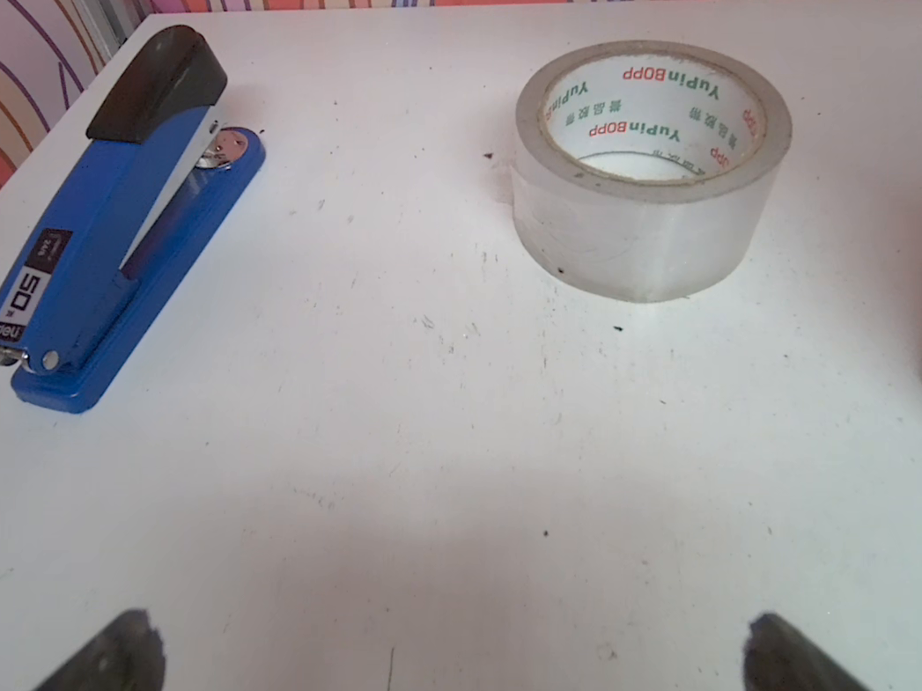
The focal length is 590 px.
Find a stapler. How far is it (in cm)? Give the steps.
Pixel: (158, 179)
Opposite edges: (11, 380), (224, 71)
Size in pixels = √((224 - 11)² + (380 - 71)²) = 375 px
Physical size ≈ 14.4 cm
Depth = focal length × physical size / size in pixels = 590 × 14.4 / 375 = 22.7 cm
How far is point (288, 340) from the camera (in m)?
0.23
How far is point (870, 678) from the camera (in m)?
0.14
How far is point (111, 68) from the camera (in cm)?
36.5
